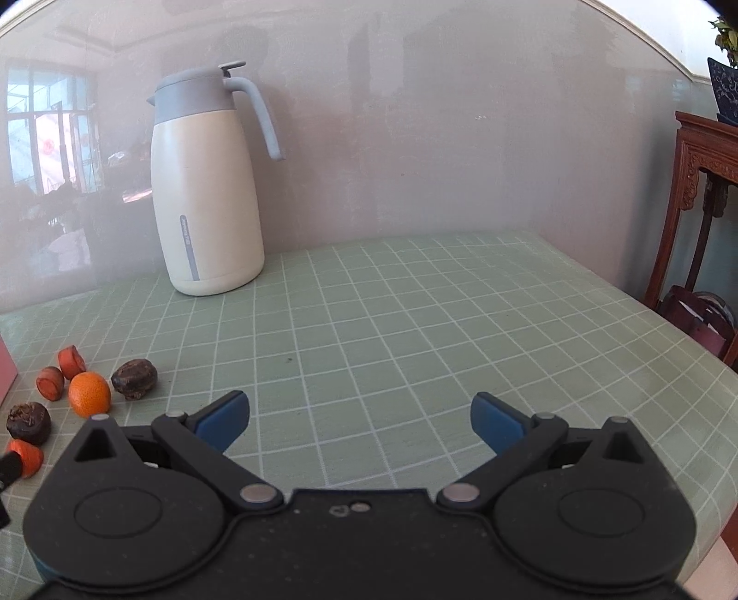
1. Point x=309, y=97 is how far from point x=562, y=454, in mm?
491 millimeters.
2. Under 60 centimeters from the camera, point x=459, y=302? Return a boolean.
True
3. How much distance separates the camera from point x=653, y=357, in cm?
24.5 centimeters.
